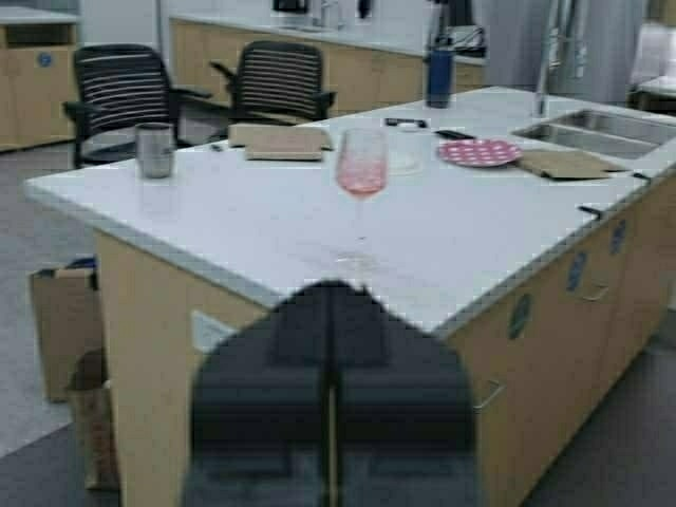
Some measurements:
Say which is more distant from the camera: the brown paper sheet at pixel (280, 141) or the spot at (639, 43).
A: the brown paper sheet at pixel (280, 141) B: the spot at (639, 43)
B
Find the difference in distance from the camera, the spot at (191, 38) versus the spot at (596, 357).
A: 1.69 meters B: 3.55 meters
B
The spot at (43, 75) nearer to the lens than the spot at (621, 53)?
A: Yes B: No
B
